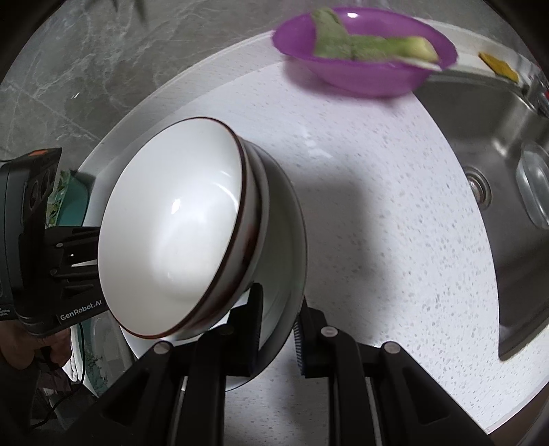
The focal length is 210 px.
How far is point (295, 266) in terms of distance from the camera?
4.25 inches

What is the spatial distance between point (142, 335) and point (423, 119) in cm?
32.7

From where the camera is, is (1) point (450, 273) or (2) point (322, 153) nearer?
(1) point (450, 273)

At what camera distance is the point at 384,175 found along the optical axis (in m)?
0.178

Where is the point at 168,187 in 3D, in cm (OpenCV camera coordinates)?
(-8.3, -4.0, 14.6)

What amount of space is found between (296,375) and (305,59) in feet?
0.989

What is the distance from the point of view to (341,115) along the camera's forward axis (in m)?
0.209

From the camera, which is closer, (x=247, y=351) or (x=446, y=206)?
(x=247, y=351)

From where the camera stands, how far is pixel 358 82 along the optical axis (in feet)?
0.531

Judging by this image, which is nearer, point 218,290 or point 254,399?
point 218,290

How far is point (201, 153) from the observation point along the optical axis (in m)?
0.131

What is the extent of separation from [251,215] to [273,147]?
0.170m

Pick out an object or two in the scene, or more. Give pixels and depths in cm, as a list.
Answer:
- counter (395,240): 16.3 cm
- purple bowl (366,78): 14.8 cm

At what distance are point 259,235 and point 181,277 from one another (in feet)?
0.293

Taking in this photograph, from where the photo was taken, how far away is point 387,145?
0.183 metres

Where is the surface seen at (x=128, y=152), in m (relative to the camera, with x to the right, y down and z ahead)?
(-0.337, -0.198, 0.366)

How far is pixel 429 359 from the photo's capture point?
125mm

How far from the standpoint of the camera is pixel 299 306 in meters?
0.103
